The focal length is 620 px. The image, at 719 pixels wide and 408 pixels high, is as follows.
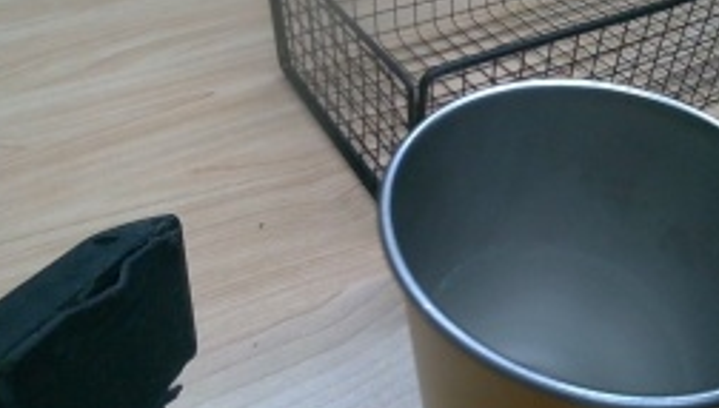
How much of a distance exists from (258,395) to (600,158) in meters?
0.138

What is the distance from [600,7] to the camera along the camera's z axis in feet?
1.295

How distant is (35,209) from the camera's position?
0.934 ft

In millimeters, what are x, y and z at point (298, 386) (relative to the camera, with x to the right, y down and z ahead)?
(-20, 63, 218)

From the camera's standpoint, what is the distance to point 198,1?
0.415m

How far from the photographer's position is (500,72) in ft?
1.130

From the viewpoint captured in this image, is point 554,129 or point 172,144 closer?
point 554,129

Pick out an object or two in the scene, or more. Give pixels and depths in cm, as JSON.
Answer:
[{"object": "yellow cup", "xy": [569, 329], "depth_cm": 17.7}]

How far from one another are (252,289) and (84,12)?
257 mm

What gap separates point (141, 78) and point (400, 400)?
237 mm

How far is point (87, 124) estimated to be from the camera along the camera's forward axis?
32.7 centimetres

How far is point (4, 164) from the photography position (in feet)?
1.007

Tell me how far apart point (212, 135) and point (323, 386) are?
150 millimetres

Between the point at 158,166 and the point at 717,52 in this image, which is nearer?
the point at 158,166

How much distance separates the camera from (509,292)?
17.9cm

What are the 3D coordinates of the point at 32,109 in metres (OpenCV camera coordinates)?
(-0.166, -0.048, 0.337)

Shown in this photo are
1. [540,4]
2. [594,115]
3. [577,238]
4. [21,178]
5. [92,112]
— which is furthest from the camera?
[540,4]

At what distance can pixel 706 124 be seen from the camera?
133 mm
